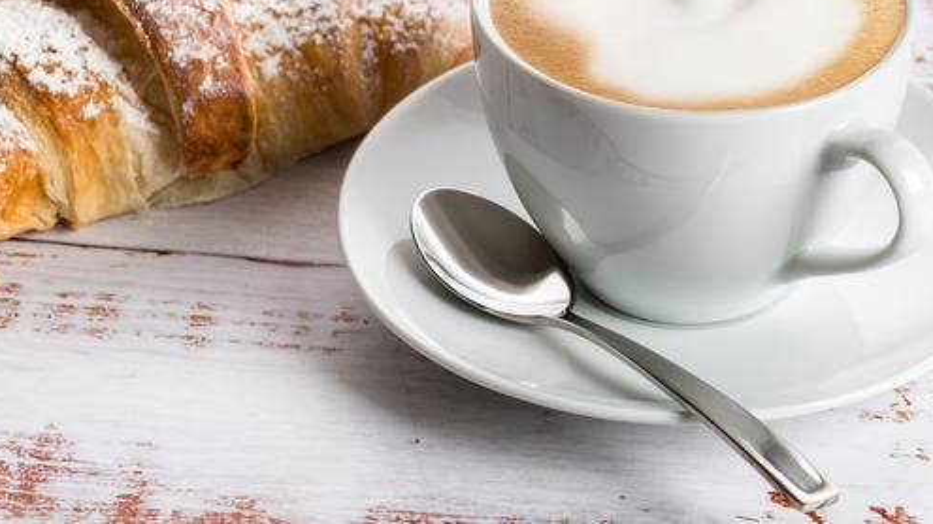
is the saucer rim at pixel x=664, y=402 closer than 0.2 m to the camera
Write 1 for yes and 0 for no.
0
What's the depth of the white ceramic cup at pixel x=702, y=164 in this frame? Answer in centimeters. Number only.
49.2
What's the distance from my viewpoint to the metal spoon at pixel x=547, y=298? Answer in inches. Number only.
20.6
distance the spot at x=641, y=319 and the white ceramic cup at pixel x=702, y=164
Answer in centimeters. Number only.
5.1
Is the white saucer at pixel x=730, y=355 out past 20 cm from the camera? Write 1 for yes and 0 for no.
1
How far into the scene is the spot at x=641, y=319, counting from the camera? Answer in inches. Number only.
20.8
